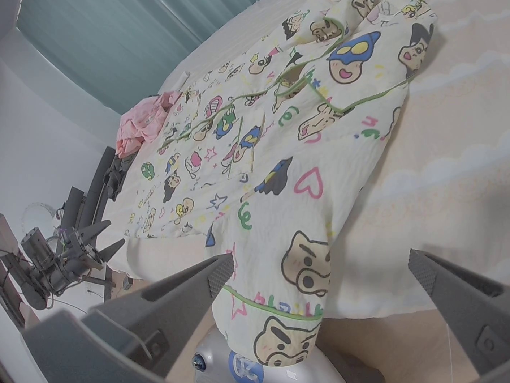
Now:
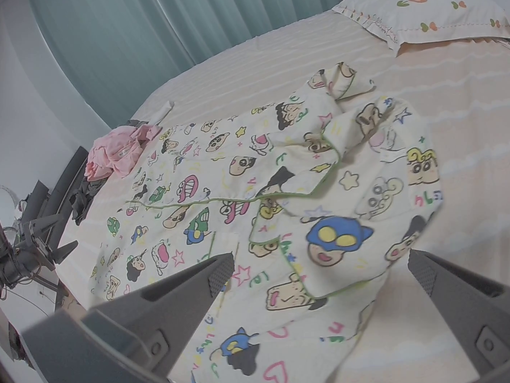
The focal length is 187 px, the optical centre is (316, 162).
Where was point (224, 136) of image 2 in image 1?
[240, 67]
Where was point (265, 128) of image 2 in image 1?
[275, 44]
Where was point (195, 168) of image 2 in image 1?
[217, 90]
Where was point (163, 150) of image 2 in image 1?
[186, 101]
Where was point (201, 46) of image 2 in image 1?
[204, 24]
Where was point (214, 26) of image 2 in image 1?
[214, 2]
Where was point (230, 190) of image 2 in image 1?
[252, 86]
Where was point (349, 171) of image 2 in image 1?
hidden
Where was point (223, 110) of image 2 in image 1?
[237, 53]
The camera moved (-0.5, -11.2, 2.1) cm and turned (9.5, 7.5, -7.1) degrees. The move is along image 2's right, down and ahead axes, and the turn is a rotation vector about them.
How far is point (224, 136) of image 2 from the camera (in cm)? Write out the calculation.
Match in image 1: (240, 67)
Lens distortion: too large to triangulate
Depth ≈ 33.2 cm
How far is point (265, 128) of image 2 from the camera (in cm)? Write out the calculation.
Match in image 1: (275, 44)
Lens distortion: too large to triangulate
Depth ≈ 29.9 cm
